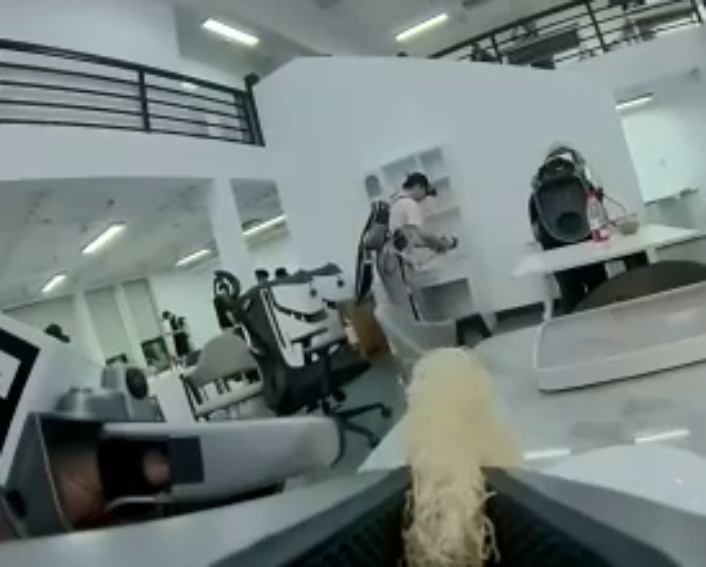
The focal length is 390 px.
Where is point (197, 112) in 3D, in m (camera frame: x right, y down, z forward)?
(-1.736, -1.801, 4.038)

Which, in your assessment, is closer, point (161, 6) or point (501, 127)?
point (501, 127)

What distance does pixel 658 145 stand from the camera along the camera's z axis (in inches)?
158.25

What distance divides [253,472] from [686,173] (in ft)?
19.651

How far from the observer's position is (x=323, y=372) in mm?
2117

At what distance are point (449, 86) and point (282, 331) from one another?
9.109ft

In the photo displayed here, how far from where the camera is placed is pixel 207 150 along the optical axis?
4029mm

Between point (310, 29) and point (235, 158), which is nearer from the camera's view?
point (235, 158)

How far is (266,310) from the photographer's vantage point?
333.3 centimetres

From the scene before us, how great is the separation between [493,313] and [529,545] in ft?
12.024

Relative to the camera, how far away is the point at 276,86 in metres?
4.438

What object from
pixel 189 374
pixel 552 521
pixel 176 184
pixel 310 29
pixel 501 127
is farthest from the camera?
pixel 310 29

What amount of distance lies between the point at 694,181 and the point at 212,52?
668.2 cm

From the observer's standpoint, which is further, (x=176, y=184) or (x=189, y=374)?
(x=176, y=184)

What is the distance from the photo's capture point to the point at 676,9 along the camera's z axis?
327.8 centimetres

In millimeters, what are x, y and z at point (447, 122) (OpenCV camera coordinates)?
(861, -1571, 3521)

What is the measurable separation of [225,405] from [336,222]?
226.8 cm

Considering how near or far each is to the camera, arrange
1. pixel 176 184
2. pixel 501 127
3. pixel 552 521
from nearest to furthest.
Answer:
1. pixel 552 521
2. pixel 501 127
3. pixel 176 184

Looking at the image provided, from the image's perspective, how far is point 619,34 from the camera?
3.778 m

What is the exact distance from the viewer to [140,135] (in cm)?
350.7

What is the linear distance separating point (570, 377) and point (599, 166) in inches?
134.83

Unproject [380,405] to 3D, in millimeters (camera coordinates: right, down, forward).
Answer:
(160, 810, 2537)

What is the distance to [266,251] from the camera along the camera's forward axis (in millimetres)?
5109
